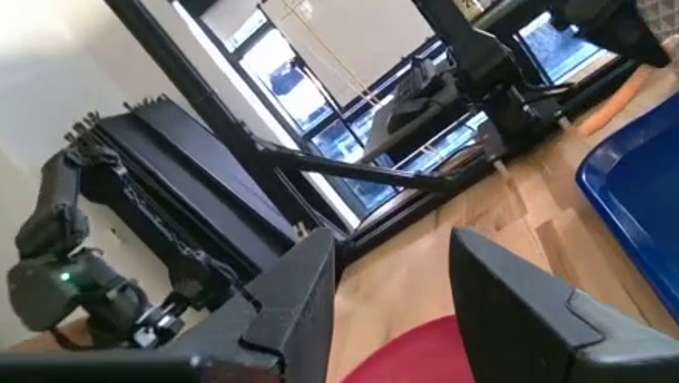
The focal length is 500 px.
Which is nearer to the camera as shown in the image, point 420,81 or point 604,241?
point 604,241

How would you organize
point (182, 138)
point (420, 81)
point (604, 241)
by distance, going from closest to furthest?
point (604, 241) → point (420, 81) → point (182, 138)

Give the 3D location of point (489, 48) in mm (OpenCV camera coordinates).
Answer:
(206, -196, 672)

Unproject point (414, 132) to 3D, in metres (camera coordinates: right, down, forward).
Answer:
(0.165, -0.131, 1.096)

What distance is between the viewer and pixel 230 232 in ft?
10.660

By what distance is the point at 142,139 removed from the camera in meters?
3.251

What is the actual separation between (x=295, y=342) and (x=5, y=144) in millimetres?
3297

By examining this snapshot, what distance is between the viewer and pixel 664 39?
52.7 cm

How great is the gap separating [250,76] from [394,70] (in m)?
1.036

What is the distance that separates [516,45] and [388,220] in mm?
500

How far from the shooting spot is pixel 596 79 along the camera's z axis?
71.1 centimetres

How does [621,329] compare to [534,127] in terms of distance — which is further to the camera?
[534,127]

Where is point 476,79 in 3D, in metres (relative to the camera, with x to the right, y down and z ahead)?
(0.188, -0.154, 0.678)

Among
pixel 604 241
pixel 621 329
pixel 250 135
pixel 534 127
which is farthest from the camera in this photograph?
pixel 250 135

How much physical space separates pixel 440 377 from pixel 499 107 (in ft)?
1.375

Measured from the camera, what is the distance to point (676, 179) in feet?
1.418

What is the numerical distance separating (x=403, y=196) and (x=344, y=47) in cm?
273.1

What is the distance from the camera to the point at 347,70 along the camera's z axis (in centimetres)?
344.4

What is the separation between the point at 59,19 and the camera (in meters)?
3.544

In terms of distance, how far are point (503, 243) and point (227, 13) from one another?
11.155 feet

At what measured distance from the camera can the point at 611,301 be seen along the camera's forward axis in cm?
37.6

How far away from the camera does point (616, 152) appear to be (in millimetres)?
520

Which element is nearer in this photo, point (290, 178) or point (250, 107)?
point (290, 178)
